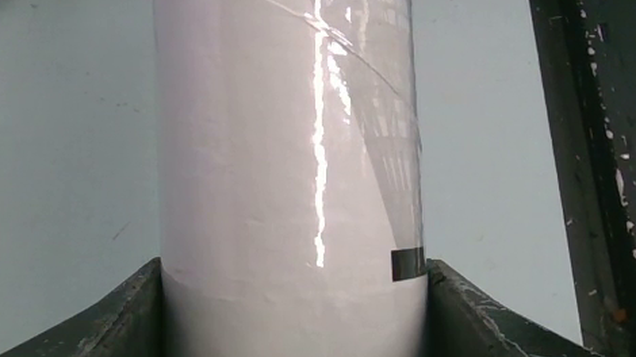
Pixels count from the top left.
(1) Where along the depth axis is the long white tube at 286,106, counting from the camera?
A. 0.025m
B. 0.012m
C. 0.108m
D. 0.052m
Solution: C
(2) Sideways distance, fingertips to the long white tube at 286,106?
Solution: Left by 0.002m.
